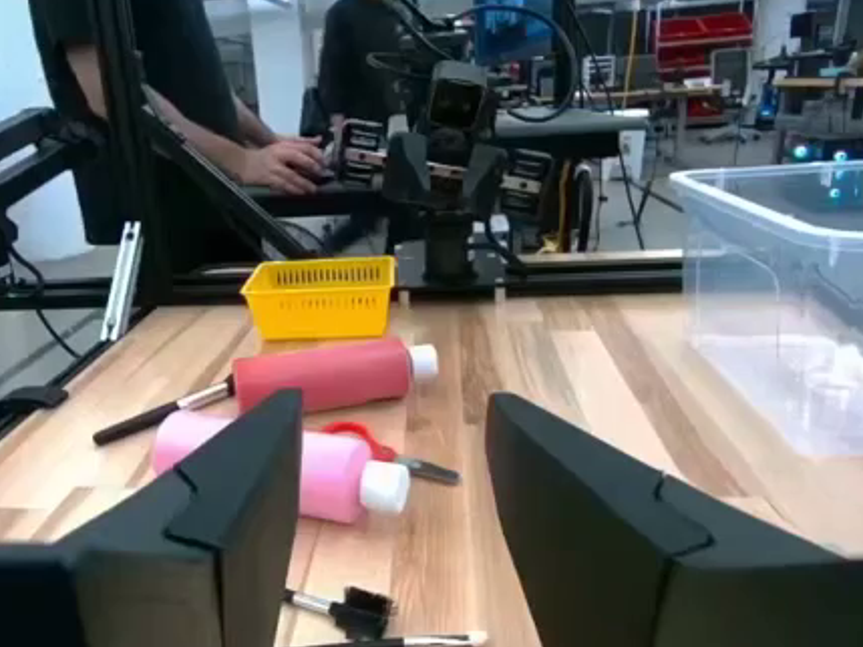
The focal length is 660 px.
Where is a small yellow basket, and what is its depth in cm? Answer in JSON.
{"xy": [318, 300], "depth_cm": 65.4}
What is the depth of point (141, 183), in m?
0.764
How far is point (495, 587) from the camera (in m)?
0.332
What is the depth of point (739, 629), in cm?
5.0
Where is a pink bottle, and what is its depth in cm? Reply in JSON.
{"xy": [344, 374], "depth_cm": 50.5}
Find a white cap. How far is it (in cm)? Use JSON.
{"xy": [385, 475], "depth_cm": 37.7}
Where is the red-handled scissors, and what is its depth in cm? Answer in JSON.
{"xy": [439, 475], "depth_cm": 42.3}
